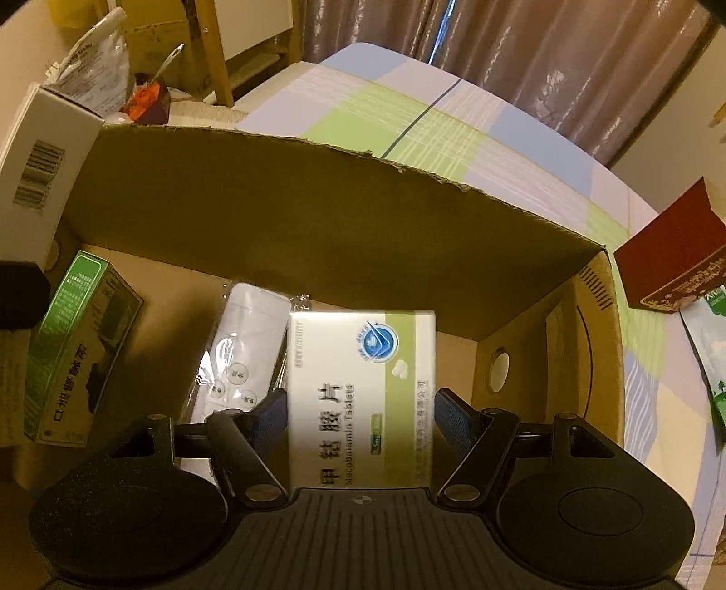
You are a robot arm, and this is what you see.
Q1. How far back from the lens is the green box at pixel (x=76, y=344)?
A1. 13.9 cm.

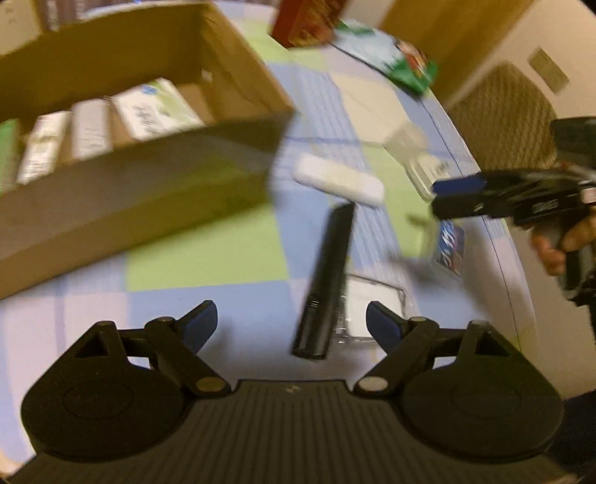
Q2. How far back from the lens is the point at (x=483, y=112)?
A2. 74.6 cm.

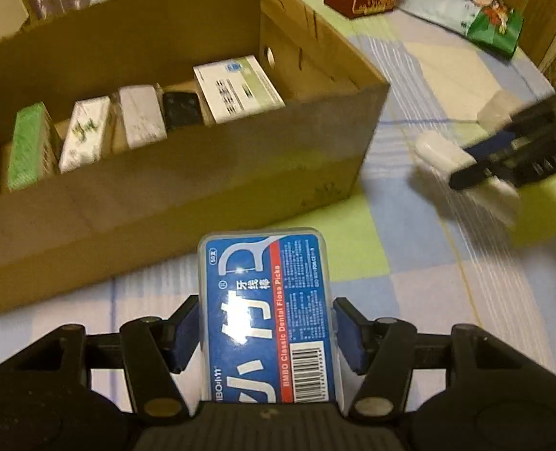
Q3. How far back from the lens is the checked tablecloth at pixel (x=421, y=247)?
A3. 29.4 cm.

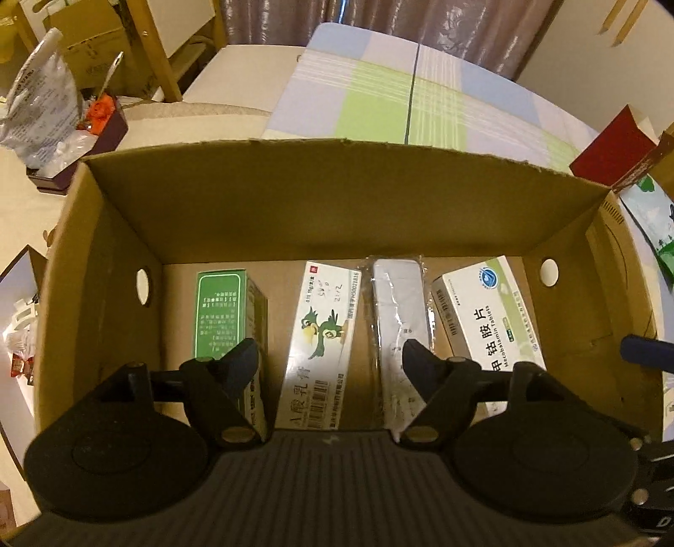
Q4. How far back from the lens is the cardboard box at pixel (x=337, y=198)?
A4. 16.5 cm.

